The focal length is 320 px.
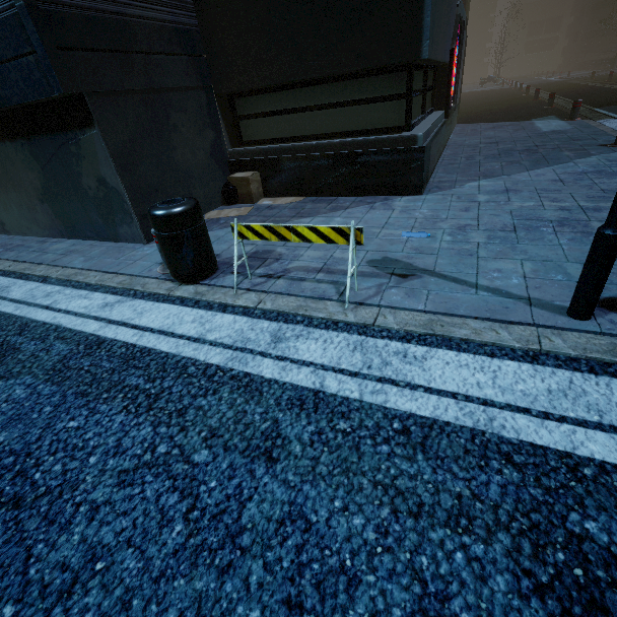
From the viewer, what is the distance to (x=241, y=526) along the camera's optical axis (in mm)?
1680

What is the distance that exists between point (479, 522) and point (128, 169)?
5.87m

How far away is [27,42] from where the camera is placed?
3.89 m

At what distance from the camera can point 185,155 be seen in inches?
233

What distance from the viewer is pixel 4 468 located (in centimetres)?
214

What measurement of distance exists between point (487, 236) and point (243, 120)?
222 inches

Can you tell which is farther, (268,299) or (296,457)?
(268,299)

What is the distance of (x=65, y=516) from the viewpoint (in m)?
1.83

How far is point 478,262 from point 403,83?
12.7ft

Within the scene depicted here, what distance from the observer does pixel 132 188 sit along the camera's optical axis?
507 centimetres

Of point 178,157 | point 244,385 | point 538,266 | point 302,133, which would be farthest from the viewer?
point 302,133

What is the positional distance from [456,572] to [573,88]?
1225 inches

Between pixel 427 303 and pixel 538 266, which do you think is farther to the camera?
pixel 538 266

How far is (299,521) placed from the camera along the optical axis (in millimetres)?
1666

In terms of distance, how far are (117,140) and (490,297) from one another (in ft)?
17.7

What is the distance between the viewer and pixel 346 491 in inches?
69.3

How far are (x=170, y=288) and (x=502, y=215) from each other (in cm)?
460

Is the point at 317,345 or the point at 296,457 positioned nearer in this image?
the point at 296,457

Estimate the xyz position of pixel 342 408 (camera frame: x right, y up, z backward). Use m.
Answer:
(0.23, -0.68, -2.21)

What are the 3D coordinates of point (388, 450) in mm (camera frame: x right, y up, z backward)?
(468, -832, -1927)

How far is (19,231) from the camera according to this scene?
689 cm

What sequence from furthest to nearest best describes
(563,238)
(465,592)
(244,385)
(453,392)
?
(563,238)
(244,385)
(453,392)
(465,592)

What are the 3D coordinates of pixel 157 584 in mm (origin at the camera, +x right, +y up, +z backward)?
(-697, -1273, -1517)
